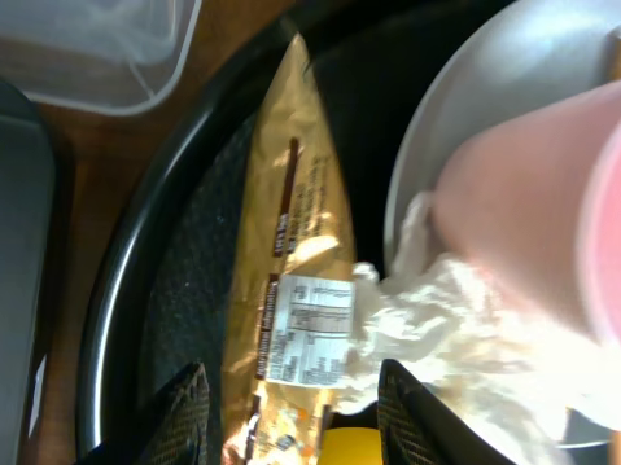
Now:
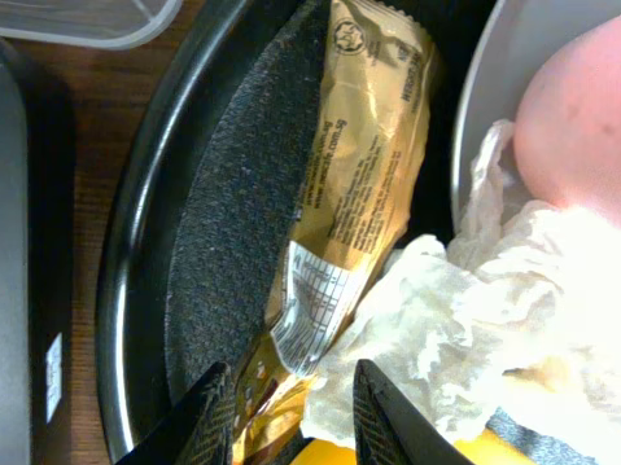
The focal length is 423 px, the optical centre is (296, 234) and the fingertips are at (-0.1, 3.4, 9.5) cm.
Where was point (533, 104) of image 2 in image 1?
[446, 181]
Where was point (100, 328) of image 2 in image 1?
[87, 340]
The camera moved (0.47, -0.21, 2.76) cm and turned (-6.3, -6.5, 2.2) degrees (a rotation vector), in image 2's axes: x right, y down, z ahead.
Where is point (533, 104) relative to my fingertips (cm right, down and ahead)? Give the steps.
Match in image 1: (446, 181)
Lens distortion: small
Corrected for the turn = (446, 181) rotated by (6.3, 6.5, -2.2) degrees = (503, 122)
Parallax in x = 503 - 533 = -30 px
Pixels from centre = 503 - 296 = 207 px
Depth = (focal length * move right - pixels from centre * move ahead) / parallax = (423 * 0.47 - 207 * 2.76) / (-30) = (198.81 - 571.32) / (-30) = -372.51 / (-30) = 12.4 cm
Right of the camera = (x - centre x) * depth / focal length = (533 - 296) * 12.4 / 423 = 6.9 cm
Down from the camera = (y - centre y) * depth / focal length = (104 - 234) * 12.4 / 423 = -3.8 cm
Offset = (right, down, depth) - fingertips = (6.9, -3.8, 12.4) - (-0.1, 3.4, 9.5) = (7.0, -7.2, 2.9) cm
Is that point where the fingertips would close? no
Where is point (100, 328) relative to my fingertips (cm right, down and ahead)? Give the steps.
Match in image 1: (87, 340)
Lens distortion: small
Corrected for the turn = (87, 340) rotated by (6.3, 6.5, -2.2) degrees = (150, 294)
Parallax in x = 150 - 100 = 50 px
Pixels from centre = 150 - 296 = -146 px
Depth = (focal length * move right - pixels from centre * move ahead) / parallax = (423 * 0.47 - (-146) * 2.76) / 50 = (198.81 - (-402.96)) / 50 = 601.77 / 50 = 12.0 cm
Right of the camera = (x - centre x) * depth / focal length = (100 - 296) * 12.0 / 423 = -5.6 cm
Down from the camera = (y - centre y) * depth / focal length = (328 - 234) * 12.0 / 423 = 2.7 cm
Offset = (right, down, depth) - fingertips = (-5.6, 2.7, 12.0) - (-0.1, 3.4, 9.5) = (-5.5, -0.7, 2.5) cm
Is that point where the fingertips would close? no
